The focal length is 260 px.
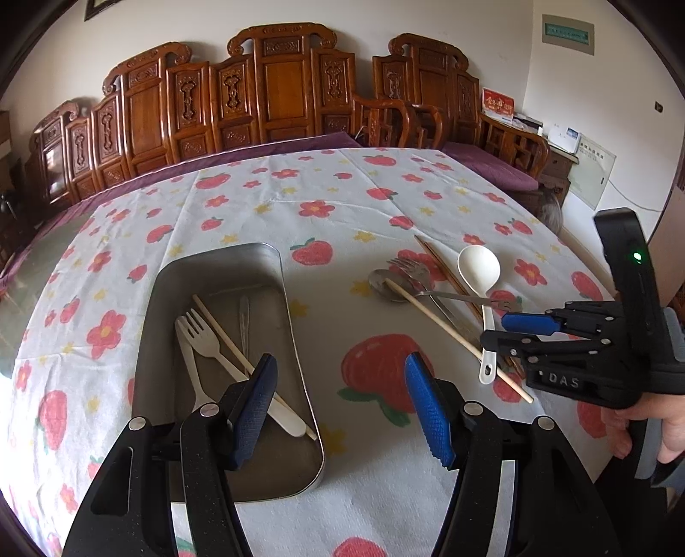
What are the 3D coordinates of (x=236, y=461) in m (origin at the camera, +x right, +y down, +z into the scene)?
(-0.031, 0.050, 0.062)

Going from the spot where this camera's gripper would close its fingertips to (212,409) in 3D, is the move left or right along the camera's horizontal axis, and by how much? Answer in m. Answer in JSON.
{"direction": "left", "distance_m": 0.043}

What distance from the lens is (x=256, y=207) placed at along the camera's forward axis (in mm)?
389

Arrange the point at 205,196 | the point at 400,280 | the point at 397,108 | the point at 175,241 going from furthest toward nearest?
the point at 397,108 → the point at 205,196 → the point at 175,241 → the point at 400,280

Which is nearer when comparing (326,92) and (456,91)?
(326,92)

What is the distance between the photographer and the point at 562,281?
297mm

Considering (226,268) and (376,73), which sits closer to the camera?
(226,268)

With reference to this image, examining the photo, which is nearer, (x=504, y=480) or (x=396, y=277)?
(x=504, y=480)

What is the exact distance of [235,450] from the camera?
0.209 feet

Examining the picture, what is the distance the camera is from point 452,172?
55.1cm

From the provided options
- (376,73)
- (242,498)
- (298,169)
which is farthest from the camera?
(376,73)

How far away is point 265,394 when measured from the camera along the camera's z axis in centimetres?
10.0

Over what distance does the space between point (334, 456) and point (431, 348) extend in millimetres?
126

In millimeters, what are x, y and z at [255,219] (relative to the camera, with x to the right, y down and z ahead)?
(-127, -105, 361)

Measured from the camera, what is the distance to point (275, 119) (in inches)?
39.59

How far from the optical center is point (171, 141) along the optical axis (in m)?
0.90

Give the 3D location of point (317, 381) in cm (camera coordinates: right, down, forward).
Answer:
(-2.0, 7.2, 20.1)

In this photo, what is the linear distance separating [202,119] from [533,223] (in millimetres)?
1310

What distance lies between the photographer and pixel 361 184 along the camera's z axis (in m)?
0.45

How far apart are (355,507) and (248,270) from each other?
22.6 cm

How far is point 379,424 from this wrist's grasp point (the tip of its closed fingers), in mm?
84

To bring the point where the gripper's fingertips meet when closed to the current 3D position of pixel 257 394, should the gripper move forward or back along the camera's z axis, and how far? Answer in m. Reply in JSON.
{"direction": "back", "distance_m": 0.040}

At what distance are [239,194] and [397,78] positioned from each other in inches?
47.16

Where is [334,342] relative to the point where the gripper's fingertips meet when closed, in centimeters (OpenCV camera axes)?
(-0.6, 0.9, 9.6)

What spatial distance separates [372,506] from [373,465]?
0.103 feet

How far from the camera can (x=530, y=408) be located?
0.577ft

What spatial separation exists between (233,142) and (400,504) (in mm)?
1332
